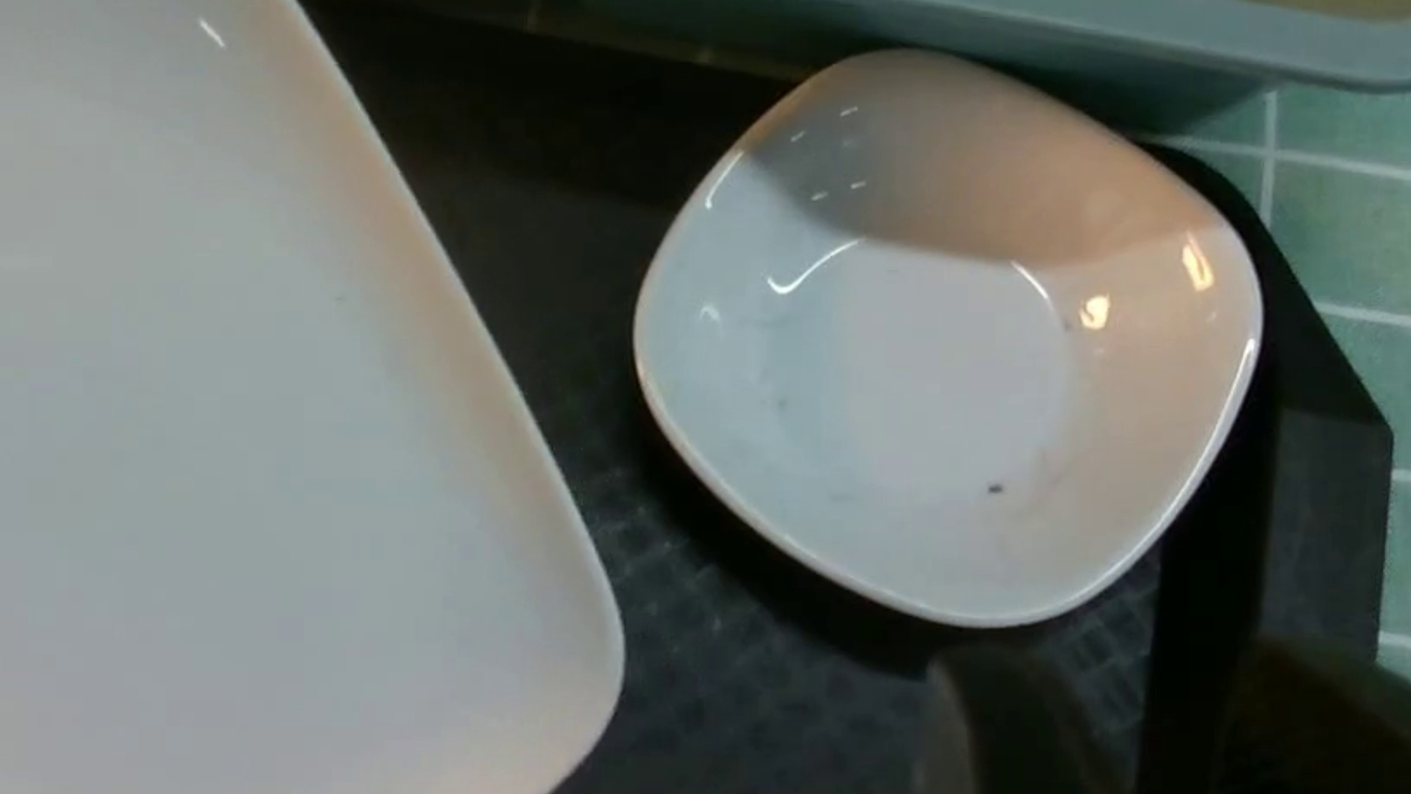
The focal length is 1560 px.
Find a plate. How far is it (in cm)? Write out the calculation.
Position in the image: (951, 310)
Edge pixels: (706, 179), (1185, 499)
Size in the image = sqrt((1185 - 706)**2 + (499 - 179)**2) = 576 px
Actual size ~ 12.6 cm
Depth = focal length * actual size / size in the image = 1560 * 12.6 / 576 = 34.1 cm
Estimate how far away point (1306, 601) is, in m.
0.331
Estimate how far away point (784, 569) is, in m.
0.359
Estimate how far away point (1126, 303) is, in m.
0.365
